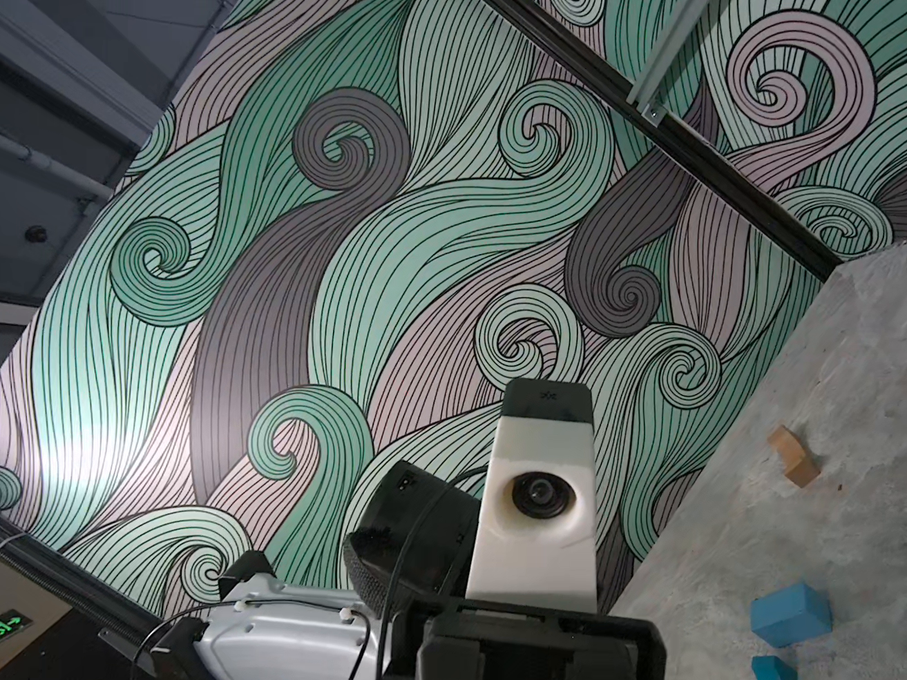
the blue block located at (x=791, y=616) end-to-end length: 0.061 metres
